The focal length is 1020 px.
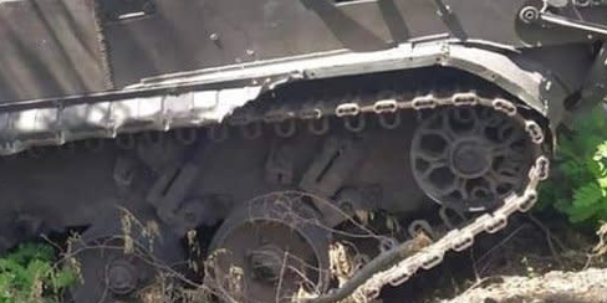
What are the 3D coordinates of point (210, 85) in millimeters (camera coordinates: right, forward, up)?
(-588, 6446, 423)

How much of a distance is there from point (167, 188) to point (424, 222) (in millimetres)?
1790

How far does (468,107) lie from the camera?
618 cm

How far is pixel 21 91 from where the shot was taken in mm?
6694

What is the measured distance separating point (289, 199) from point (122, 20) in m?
1.61

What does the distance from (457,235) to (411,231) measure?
44 centimetres

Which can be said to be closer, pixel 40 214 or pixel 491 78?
pixel 491 78

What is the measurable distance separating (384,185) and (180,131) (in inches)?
55.1

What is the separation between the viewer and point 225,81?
6.41 meters

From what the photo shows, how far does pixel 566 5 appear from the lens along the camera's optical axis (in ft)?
20.7

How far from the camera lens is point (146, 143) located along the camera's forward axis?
6844 millimetres

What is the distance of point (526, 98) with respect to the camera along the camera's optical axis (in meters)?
6.00

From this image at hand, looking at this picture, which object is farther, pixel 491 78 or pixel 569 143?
pixel 569 143

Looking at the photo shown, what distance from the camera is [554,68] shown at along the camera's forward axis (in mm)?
6578

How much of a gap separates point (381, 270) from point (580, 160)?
1659 millimetres

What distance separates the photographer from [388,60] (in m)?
6.17

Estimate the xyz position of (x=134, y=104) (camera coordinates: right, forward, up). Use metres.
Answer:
(-1.09, 6.52, 0.30)

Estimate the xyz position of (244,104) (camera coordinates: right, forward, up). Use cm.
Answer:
(-37, 634, 29)

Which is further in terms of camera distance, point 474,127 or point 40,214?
point 40,214

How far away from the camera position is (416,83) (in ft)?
20.9

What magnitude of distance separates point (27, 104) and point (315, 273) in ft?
7.37
